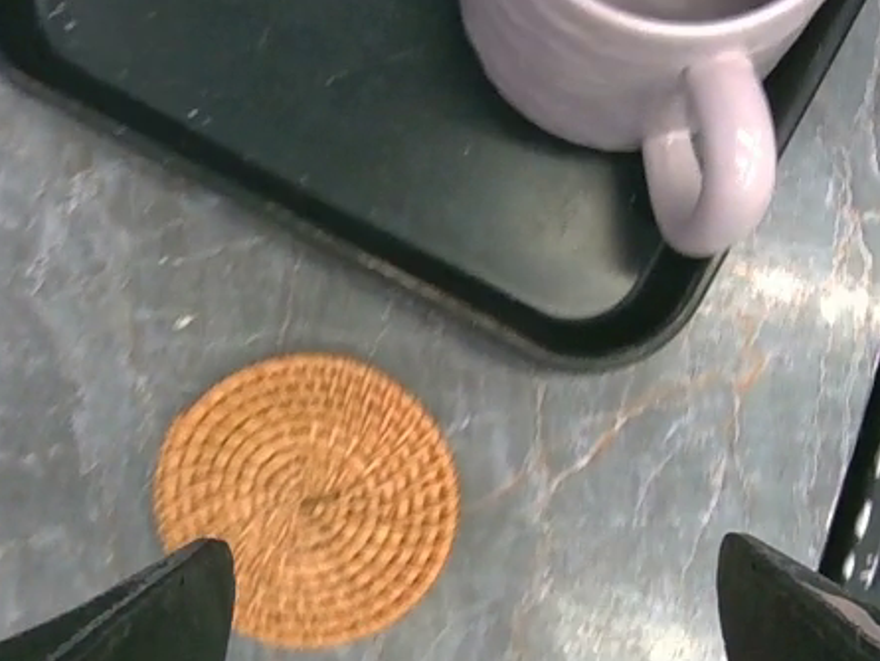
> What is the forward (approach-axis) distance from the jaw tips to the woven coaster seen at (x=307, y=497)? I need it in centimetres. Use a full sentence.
Only counting the approach direction, the woven coaster seen at (x=307, y=497) is forward of the fingertip plane by 8.5 centimetres.
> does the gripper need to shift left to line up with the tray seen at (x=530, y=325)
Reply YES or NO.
NO
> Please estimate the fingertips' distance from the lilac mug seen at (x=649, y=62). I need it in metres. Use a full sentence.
The gap from the gripper tips to the lilac mug seen at (x=649, y=62) is around 0.126 metres.
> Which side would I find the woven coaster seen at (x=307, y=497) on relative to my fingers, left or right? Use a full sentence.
Horizontally, the woven coaster seen at (x=307, y=497) is offset from the gripper to the left.
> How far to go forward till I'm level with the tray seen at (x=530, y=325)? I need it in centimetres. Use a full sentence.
The gripper's remaining advance to be level with the tray seen at (x=530, y=325) is 11.8 centimetres.
